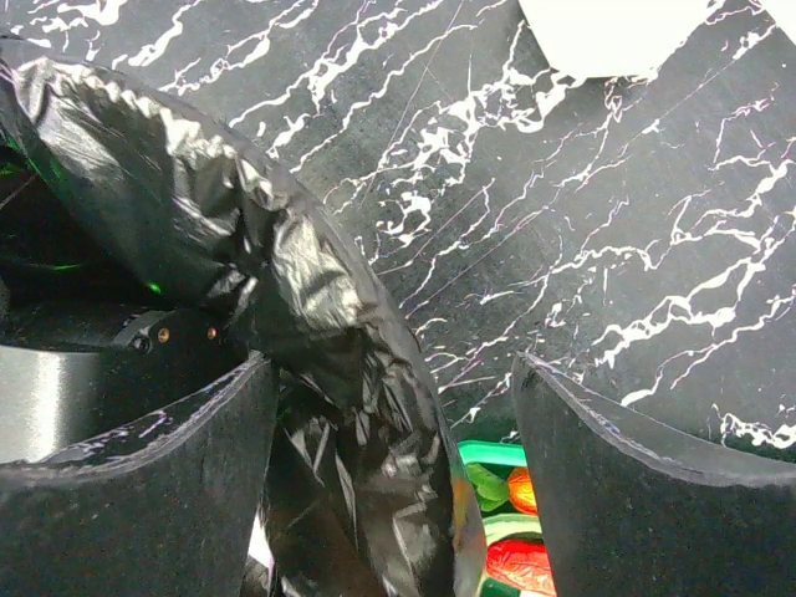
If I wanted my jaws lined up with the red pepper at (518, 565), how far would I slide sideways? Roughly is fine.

right: 8 centimeters

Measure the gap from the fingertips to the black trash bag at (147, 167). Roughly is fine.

9 centimeters

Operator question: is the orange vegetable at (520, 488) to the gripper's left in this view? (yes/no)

no

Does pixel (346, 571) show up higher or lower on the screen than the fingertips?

lower

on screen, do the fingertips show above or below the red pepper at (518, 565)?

above

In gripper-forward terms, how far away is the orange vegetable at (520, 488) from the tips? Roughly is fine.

4 centimeters

